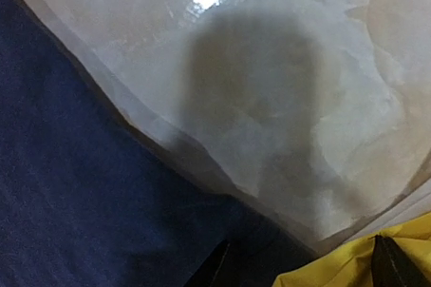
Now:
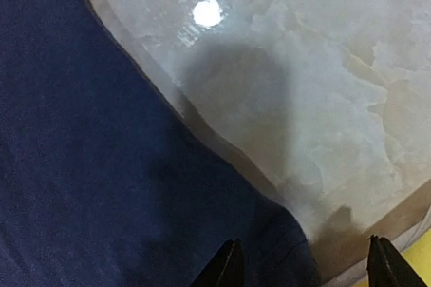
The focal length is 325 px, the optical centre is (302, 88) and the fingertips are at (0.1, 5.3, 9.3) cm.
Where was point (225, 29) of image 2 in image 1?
out of view
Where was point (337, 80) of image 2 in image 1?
out of view
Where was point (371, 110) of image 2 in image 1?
[351, 15]
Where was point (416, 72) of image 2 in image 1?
out of view
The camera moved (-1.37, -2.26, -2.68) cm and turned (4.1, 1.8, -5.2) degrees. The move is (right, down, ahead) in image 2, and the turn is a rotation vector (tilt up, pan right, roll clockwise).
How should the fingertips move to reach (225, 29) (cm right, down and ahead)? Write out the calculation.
In image 1: out of view, so can't triangulate
Estimated depth ≈ 10.8 cm
Right of the camera = (x − centre x) × depth / focal length = (225 − 302) × 10.8 / 325 = -2.6 cm
Down from the camera = (y − centre y) × depth / focal length = (29 − 88) × 10.8 / 325 = -2.0 cm
From the fingertips = (right, down, depth) − fingertips = (-2.6, -2.0, 10.8) − (0.1, 5.3, 9.3) = (-2.7, -7.3, 1.5) cm
Would closing now pinch that exact spot? no
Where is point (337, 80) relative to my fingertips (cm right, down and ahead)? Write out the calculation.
In image 1: out of view, so can't triangulate
Estimated depth ≈ 12.0 cm
Right of the camera = (x − centre x) × depth / focal length = (337 − 302) × 12.0 / 325 = 1.3 cm
Down from the camera = (y − centre y) × depth / focal length = (80 − 88) × 12.0 / 325 = -0.3 cm
From the fingertips = (right, down, depth) − fingertips = (1.3, -0.3, 12.0) − (0.1, 5.3, 9.3) = (1.2, -5.6, 2.7) cm
Would closing now pinch that exact spot? no
